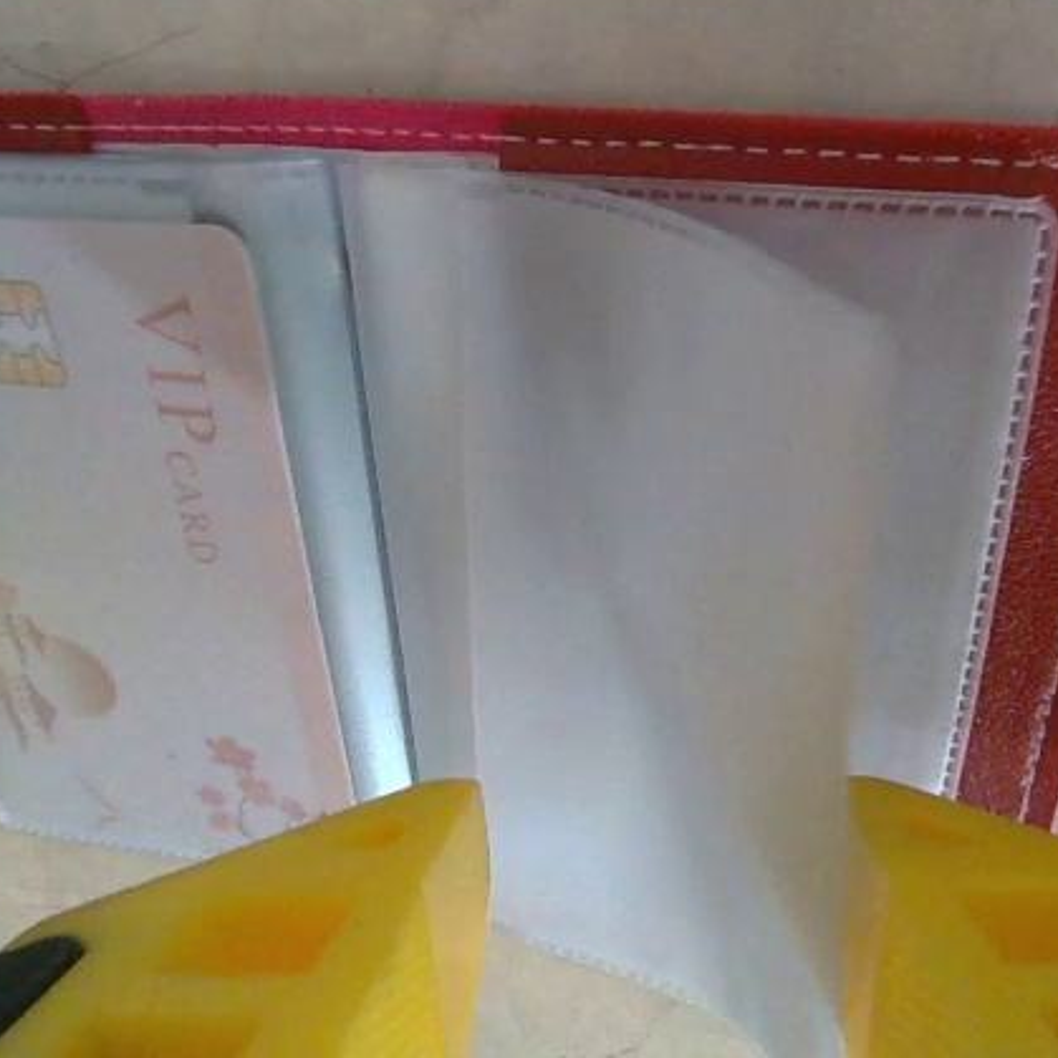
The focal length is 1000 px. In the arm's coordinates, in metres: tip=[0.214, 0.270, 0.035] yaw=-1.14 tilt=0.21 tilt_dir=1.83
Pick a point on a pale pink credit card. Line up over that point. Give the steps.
Pale pink credit card: pixel (79, 529)
Where the gripper would land: (673, 742)
Error right in the picture ≈ -0.068 m
Error up in the picture ≈ 0.019 m
Picture right, in the arm's axes = (cos(yaw), sin(yaw)) = (cos(-1.14), sin(-1.14)) = (0.418, -0.909)
Picture up, in the arm's axes = (-sin(yaw), cos(yaw)) = (0.909, 0.418)
Move = error right × picture right + error up × picture up = -0.068 × (0.418, -0.909) + 0.019 × (0.909, 0.418) = (-0.011, 0.070) m
New position = tip + move = (0.214, 0.270) + (-0.011, 0.070) = (0.203, 0.340) m
Length of the move = √((-0.011)² + 0.070²) = 0.071 m
Already lined up (within 0.02 m)? 0.071 ≥ 0.02, so no
